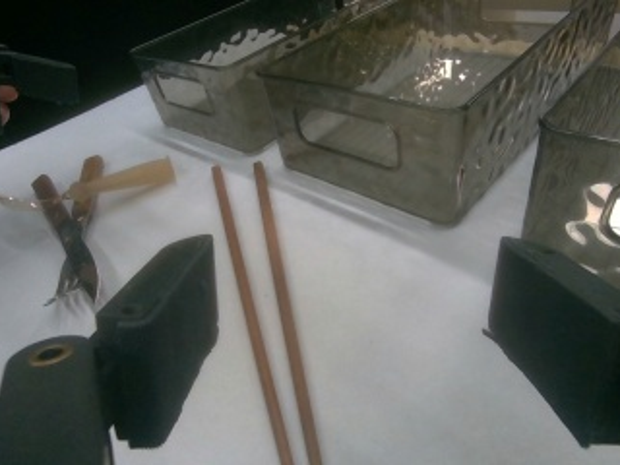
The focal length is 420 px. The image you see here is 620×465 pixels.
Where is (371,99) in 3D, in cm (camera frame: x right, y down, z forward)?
(3.3, -7.2, 22.8)

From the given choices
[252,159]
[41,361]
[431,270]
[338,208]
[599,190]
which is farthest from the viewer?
[252,159]

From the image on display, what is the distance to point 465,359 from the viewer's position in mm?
187

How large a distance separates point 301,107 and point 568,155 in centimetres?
16.1

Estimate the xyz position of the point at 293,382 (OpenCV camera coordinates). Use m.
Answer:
(-0.008, 0.069, 0.194)

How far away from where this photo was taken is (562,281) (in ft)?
0.24

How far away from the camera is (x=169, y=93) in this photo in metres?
0.39

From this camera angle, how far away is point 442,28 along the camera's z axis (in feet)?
1.41

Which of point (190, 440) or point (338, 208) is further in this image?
point (338, 208)

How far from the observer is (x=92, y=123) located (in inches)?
18.85

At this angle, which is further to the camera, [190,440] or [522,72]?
[522,72]

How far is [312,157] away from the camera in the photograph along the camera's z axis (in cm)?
29.9

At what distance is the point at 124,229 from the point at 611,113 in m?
0.35

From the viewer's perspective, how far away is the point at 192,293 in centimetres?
8.2

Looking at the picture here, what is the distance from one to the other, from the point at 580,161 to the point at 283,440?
0.17 metres

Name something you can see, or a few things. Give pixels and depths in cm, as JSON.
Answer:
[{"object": "fork", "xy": [74, 256], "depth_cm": 28.4}]

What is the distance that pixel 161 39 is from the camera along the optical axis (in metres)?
0.42

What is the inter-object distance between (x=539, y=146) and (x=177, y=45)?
0.38 m
